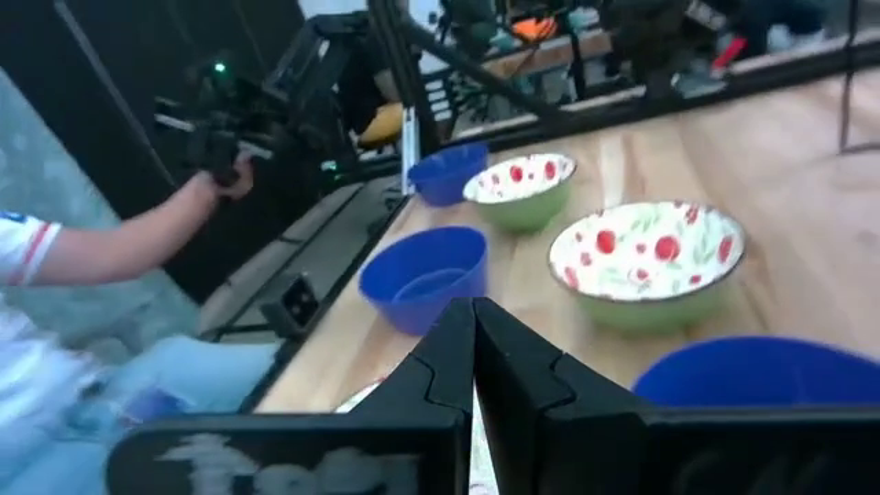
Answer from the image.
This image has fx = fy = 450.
Estimate the distance from the camera to the patterned bowl near <536, 176>. (in centimeters) Reply in plain English. Answer: It's roughly 50.8 centimetres from the lens.
what's the side-to-side gap from the fingers to the patterned bowl near <536, 176>
(in centimeters) Reply in plain English. Answer: Maybe 10.1 centimetres to the right.
